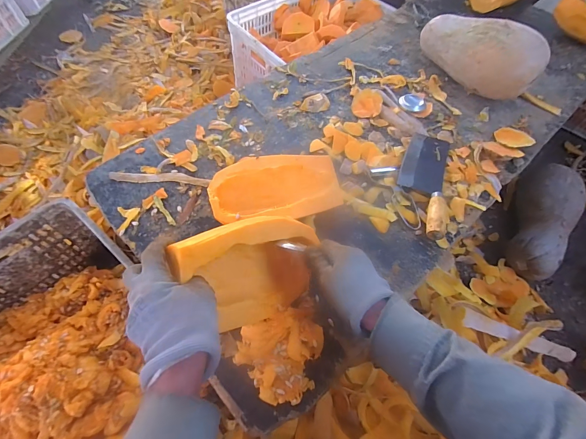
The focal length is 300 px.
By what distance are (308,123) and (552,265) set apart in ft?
2.335

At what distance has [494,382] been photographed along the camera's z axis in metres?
0.286

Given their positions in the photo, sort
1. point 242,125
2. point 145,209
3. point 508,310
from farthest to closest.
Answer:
1. point 508,310
2. point 242,125
3. point 145,209

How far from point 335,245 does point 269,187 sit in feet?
0.665

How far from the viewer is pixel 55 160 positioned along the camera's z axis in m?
0.973

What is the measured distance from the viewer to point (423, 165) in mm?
620

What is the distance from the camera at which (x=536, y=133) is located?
0.701 m

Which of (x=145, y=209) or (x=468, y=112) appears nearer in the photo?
(x=145, y=209)

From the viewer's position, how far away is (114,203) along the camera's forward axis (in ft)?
1.933

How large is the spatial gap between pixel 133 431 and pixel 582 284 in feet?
3.603

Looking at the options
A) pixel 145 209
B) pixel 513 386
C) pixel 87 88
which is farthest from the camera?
pixel 87 88

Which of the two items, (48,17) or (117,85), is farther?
(48,17)

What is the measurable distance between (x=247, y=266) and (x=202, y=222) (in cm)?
16.4

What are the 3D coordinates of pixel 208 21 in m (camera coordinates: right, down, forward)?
(-0.380, -0.889, 1.348)

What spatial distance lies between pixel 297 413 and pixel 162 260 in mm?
291

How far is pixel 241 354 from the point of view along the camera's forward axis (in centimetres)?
45.4

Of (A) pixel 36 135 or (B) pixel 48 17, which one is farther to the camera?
(B) pixel 48 17

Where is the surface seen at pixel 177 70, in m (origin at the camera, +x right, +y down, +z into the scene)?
(-0.454, -0.587, 1.180)

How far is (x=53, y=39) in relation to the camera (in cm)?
131.6

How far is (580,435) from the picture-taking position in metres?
0.250

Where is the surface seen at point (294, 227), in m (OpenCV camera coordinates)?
(0.002, 0.012, 0.444)

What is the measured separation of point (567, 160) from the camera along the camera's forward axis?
1.087 metres

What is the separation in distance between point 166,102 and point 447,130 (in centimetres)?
90.1
